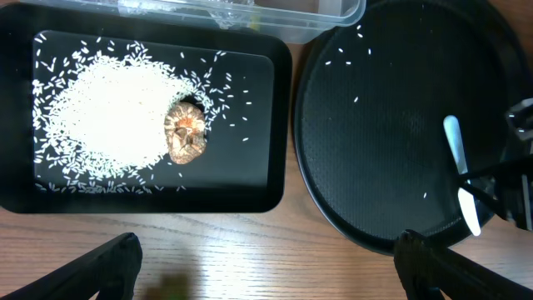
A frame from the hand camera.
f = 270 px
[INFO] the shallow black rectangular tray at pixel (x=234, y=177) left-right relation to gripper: left
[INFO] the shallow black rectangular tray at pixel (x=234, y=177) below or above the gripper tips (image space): above
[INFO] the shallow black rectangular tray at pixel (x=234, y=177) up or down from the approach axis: down
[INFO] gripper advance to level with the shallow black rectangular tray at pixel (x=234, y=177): 20 centimeters
